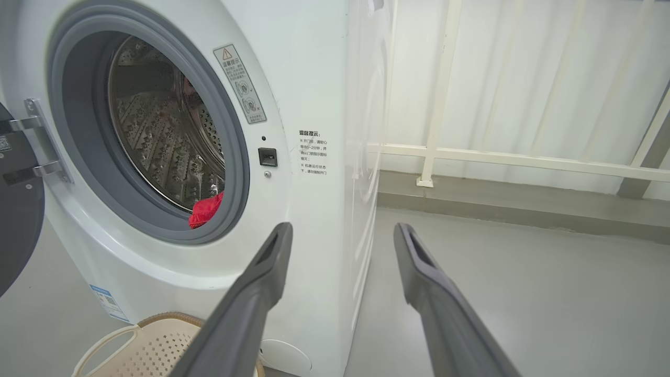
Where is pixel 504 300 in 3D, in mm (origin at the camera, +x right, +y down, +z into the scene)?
(451, 295, 657)

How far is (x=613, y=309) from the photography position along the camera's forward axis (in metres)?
0.615

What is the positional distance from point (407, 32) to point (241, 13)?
892mm

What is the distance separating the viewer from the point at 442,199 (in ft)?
3.241

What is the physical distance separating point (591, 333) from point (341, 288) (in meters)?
0.669

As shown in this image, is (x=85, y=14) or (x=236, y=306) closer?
(x=236, y=306)

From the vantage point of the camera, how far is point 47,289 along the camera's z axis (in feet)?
2.312

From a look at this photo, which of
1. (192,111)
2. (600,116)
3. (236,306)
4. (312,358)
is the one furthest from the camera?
(600,116)

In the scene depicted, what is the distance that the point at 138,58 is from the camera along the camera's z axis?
0.452 meters

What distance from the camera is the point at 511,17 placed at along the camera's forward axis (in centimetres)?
84.7

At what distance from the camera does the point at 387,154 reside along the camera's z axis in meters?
1.126

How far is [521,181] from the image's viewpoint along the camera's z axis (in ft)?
3.614

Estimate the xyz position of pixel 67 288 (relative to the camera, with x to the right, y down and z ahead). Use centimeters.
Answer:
(-77.2, 29.2, 70.7)

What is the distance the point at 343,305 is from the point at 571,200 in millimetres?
1108

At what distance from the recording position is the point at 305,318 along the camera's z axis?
0.383m

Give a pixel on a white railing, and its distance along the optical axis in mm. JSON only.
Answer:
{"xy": [498, 157], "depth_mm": 957}

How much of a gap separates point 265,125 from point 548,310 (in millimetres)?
805

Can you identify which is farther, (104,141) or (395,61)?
(395,61)
